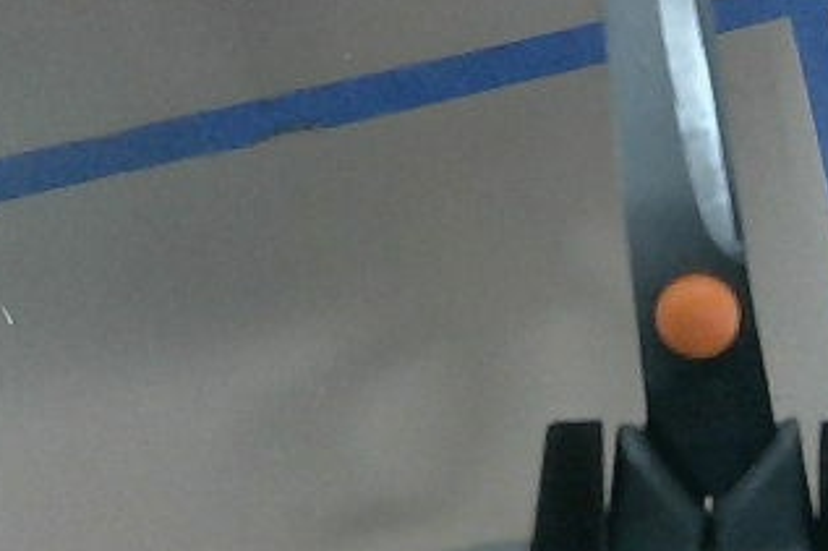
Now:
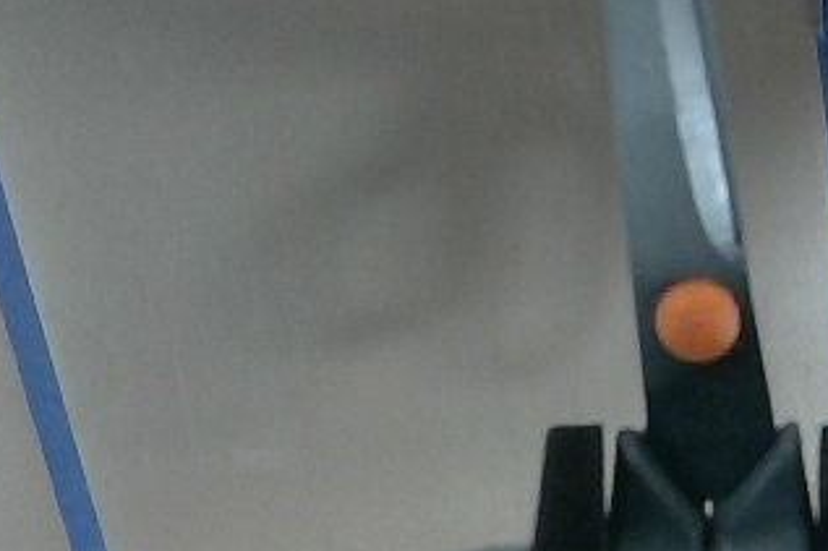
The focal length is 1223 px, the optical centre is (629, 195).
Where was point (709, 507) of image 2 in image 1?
moved
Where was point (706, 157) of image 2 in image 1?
moved
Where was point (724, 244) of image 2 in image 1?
moved
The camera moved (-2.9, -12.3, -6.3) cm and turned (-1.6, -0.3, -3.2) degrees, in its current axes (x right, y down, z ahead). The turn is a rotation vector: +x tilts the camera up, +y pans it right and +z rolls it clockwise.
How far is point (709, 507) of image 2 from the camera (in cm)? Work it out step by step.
Same point in image 1: it moved, so can't triangulate
Depth by eye ≈ 15.0 cm
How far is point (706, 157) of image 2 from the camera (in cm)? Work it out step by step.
Same point in image 1: it moved, so can't triangulate
Depth by eye ≈ 14.8 cm
